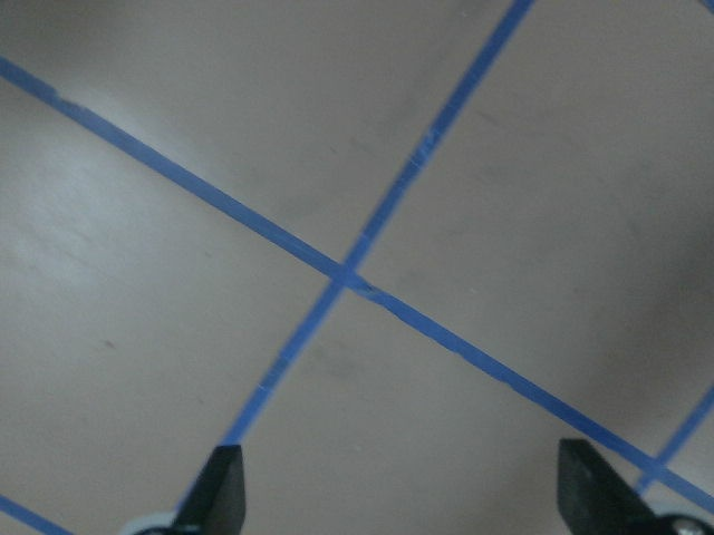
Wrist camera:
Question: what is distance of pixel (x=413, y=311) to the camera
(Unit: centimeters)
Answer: 31.6

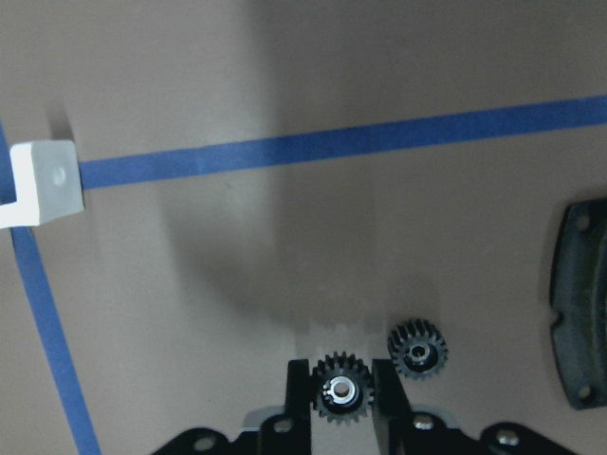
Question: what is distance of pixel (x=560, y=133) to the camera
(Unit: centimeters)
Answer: 15.5

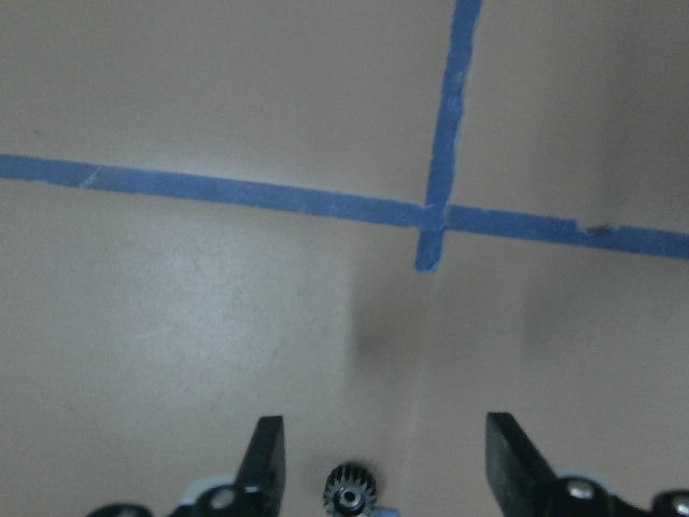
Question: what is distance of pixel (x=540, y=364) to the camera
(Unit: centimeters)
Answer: 20.2

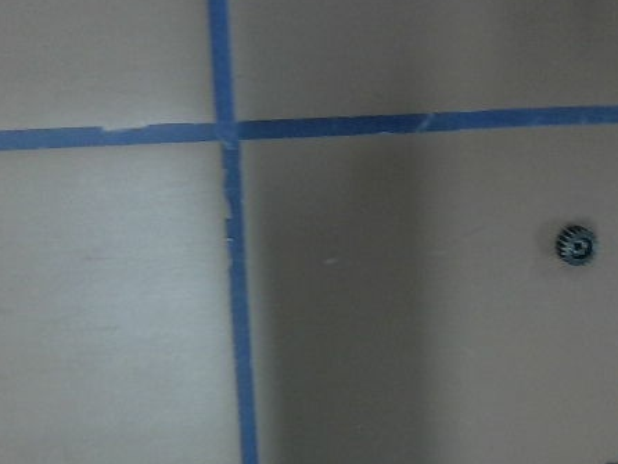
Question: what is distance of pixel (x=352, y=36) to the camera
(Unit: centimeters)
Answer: 33.1

